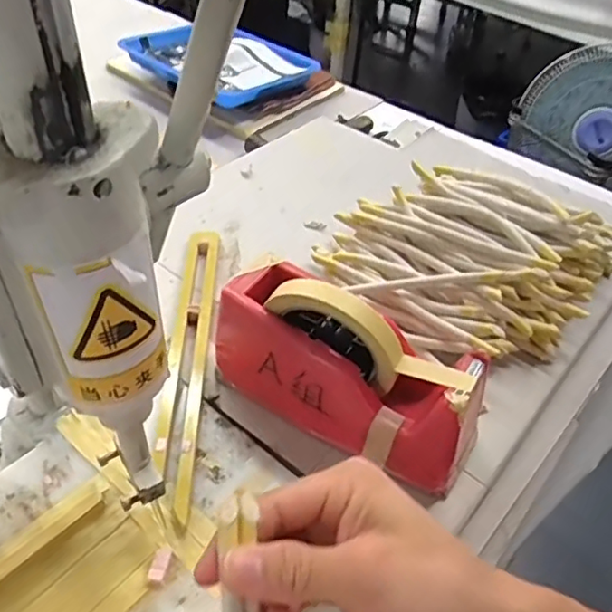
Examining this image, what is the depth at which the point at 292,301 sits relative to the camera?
1.311 feet

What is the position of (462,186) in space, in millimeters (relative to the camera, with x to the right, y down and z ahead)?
(156, -120, 594)

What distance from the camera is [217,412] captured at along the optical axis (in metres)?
0.465

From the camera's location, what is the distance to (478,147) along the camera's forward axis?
0.820m

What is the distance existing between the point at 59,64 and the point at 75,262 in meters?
0.072

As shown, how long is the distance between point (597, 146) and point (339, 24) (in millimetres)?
968

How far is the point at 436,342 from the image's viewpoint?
1.658 ft

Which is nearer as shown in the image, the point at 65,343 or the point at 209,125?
the point at 65,343

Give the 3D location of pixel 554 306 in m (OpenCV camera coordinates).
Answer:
(0.212, 0.000, 0.508)

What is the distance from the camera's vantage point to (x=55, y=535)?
0.380 metres

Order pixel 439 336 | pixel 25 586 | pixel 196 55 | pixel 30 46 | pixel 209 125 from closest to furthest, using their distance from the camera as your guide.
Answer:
1. pixel 30 46
2. pixel 196 55
3. pixel 25 586
4. pixel 439 336
5. pixel 209 125

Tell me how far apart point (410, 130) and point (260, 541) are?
0.695 metres

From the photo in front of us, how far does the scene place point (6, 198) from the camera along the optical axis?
20.2cm

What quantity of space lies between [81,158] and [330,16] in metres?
2.066

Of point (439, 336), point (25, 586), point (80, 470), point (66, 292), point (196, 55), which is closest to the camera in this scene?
point (66, 292)

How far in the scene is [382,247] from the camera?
1.862 feet

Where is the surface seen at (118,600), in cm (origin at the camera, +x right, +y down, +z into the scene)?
(-11.5, 18.0, 36.3)

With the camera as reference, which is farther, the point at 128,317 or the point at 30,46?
the point at 128,317

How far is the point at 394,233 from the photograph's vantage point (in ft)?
1.858

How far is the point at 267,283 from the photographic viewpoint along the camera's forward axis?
0.435 meters

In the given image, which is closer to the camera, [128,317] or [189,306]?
[128,317]

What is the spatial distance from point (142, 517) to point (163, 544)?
26 millimetres

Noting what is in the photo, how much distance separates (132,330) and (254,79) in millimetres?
749
